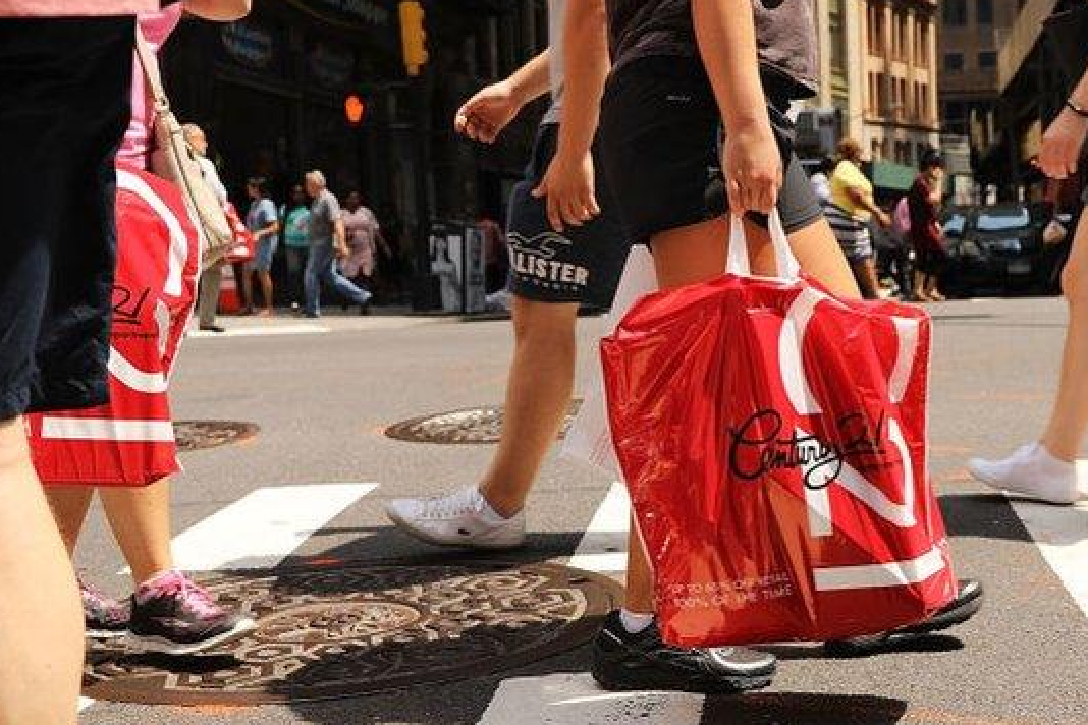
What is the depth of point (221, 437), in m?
7.57
